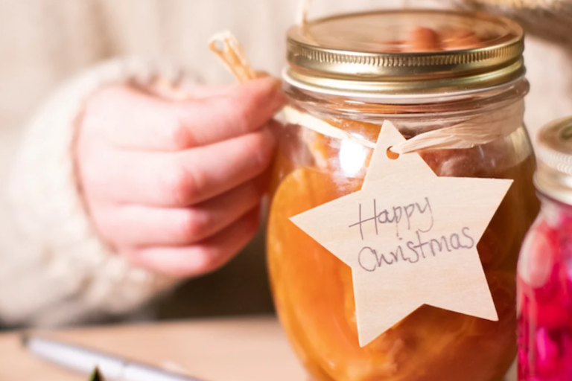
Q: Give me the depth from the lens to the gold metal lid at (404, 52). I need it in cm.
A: The depth is 30.0 centimeters.
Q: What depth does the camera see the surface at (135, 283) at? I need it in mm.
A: It's 452 millimeters away.
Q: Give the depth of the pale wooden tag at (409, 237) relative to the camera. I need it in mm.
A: Approximately 307 millimeters.
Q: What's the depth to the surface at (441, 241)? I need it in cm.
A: Approximately 30.7 centimeters.
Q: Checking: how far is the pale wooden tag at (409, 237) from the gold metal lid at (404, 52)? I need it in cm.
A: I'd say 6.5 centimeters.
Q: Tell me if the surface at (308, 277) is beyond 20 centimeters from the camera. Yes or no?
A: Yes.
